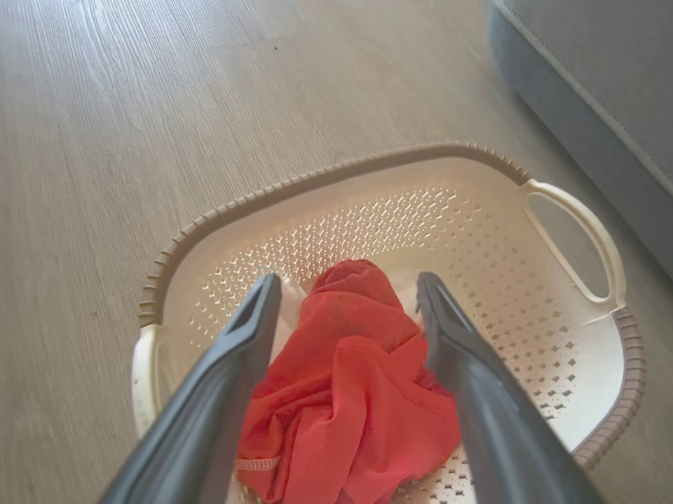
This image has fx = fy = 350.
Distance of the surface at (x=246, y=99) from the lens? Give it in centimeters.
Roughly 46.6 centimeters.
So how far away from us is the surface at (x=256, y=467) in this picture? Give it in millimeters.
Roughly 215 millimeters.
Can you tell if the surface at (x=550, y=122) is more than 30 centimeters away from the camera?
Yes.
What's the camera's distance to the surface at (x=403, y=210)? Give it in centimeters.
Roughly 31.3 centimeters.
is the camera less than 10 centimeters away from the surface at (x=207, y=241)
No.
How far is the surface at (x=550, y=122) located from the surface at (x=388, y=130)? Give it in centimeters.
Roughly 22.6 centimeters.
